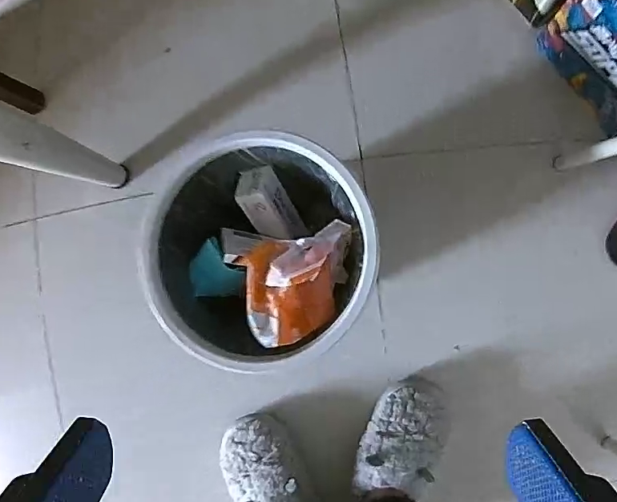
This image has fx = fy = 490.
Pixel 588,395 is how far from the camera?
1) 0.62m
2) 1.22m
1)

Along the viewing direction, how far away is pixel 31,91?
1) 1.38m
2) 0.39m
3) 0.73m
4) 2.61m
3)

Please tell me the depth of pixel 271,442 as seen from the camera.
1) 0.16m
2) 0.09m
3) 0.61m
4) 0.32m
3)

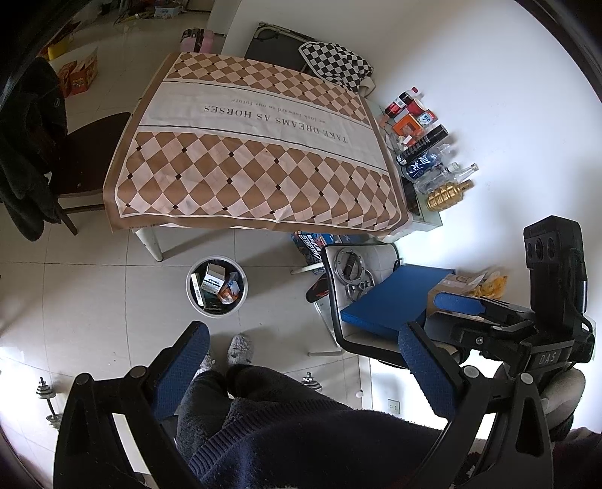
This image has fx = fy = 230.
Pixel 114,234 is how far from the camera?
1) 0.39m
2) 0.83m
2)

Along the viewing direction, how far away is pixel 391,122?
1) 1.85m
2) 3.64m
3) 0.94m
3)

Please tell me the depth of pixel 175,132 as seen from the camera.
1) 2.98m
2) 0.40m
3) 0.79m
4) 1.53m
2)

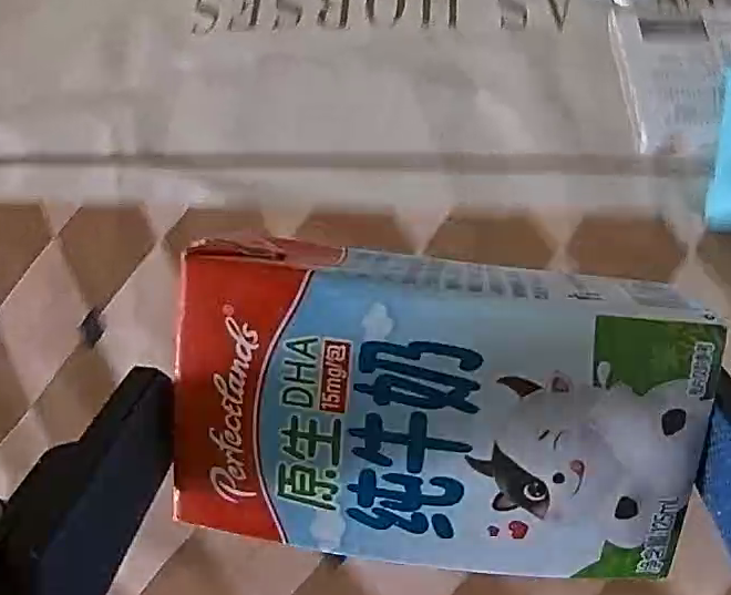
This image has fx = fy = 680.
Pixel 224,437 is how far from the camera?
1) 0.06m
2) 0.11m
2)

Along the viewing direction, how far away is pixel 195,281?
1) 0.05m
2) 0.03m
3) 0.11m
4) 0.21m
3)

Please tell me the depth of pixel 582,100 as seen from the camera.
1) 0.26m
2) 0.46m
1)

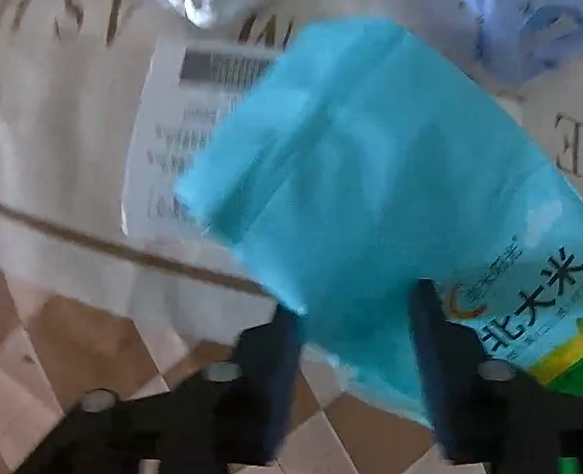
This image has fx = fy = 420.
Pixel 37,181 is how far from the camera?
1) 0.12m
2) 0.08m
1)

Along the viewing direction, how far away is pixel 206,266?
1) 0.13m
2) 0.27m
1)

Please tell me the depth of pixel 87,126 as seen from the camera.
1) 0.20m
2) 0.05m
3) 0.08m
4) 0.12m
4)

